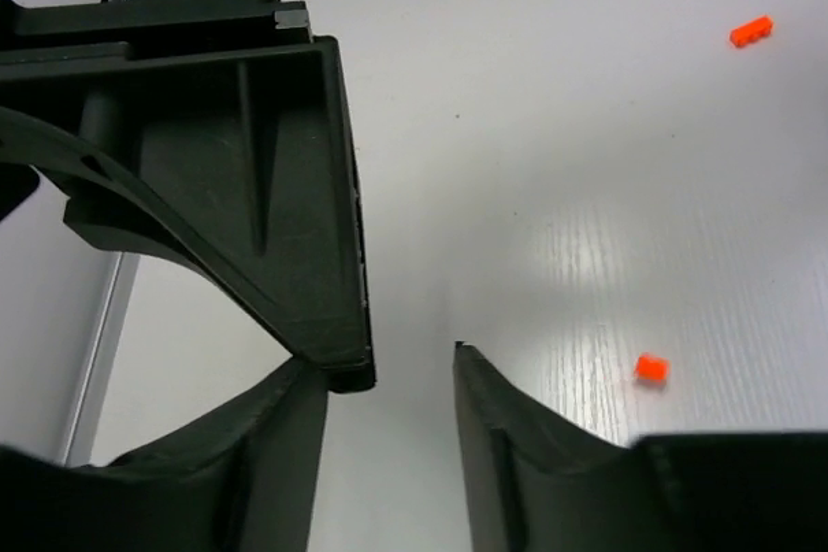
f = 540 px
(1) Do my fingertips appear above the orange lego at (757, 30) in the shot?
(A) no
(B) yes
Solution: A
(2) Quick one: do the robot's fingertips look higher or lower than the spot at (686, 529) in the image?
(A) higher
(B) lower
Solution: A
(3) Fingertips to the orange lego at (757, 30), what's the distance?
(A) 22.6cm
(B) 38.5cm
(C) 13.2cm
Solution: B
